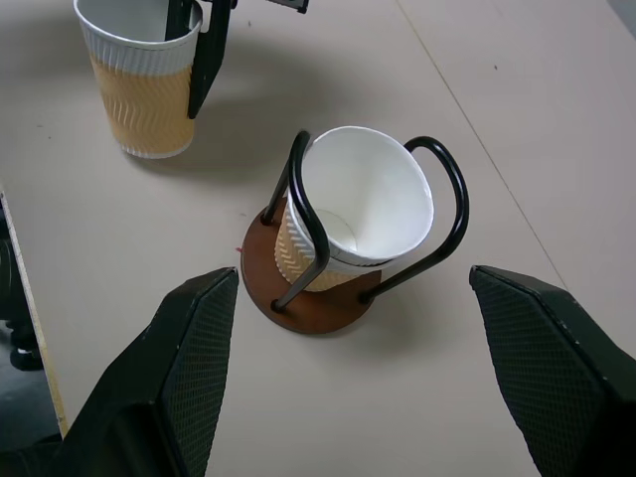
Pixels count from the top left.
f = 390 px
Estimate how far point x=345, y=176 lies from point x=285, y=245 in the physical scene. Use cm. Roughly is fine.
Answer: 6 centimeters
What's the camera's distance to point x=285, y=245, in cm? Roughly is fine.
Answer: 24 centimeters
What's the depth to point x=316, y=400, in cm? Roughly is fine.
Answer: 26 centimeters
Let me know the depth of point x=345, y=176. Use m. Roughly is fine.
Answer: 0.24 meters
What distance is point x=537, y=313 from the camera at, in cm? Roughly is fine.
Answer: 7 centimeters
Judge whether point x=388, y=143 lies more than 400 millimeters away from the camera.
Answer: No
